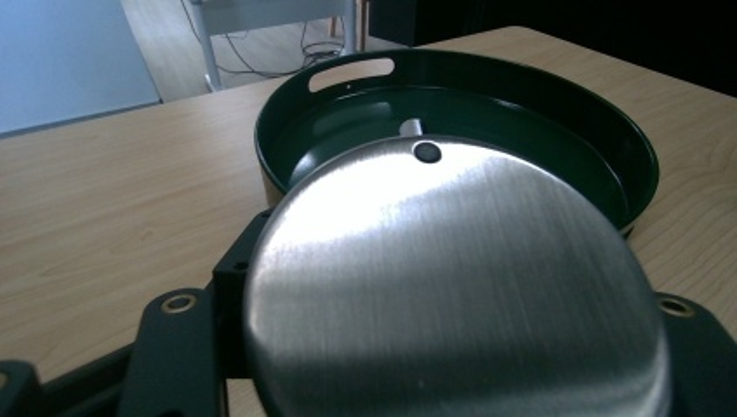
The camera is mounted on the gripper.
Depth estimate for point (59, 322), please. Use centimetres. 21.2 cm.
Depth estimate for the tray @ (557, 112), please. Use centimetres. 38.0 cm.
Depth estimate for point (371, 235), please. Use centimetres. 7.1 cm.
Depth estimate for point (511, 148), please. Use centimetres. 35.8 cm.
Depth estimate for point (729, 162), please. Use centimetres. 34.9 cm.
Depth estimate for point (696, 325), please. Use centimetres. 6.9 cm.
